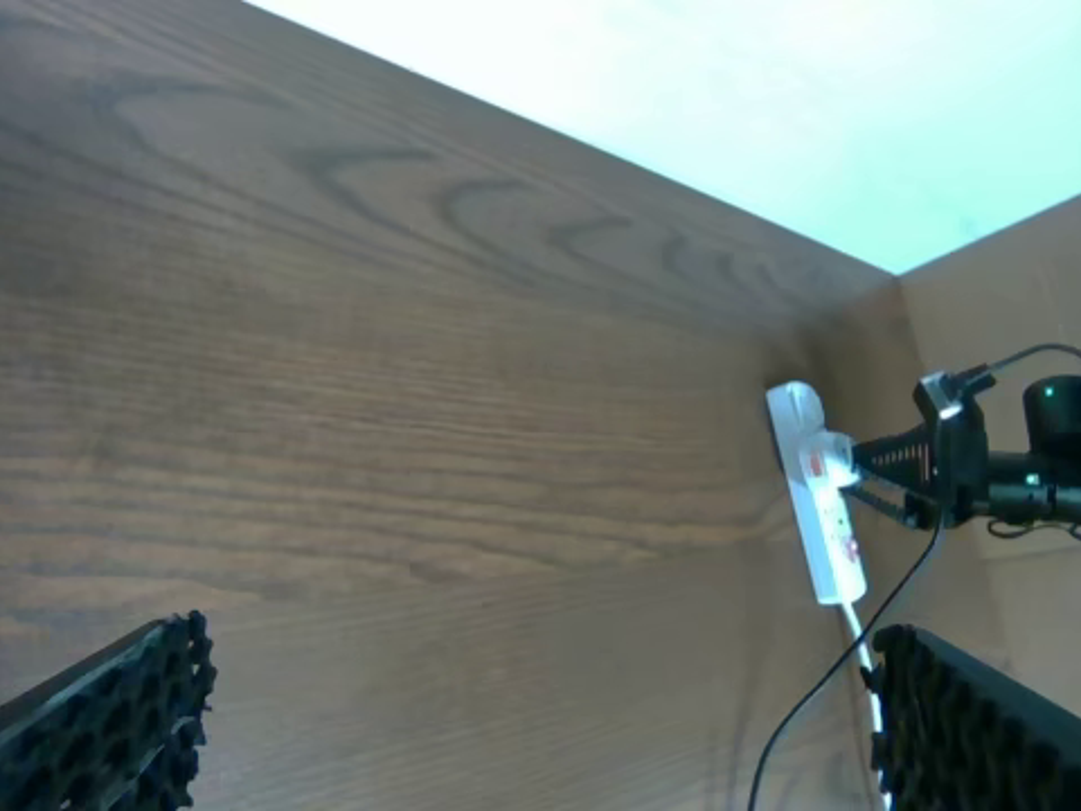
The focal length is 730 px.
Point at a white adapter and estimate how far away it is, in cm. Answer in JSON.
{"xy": [816, 451], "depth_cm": 66.5}
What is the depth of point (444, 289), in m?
0.477
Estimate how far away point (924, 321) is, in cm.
104.0
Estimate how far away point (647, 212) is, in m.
0.673
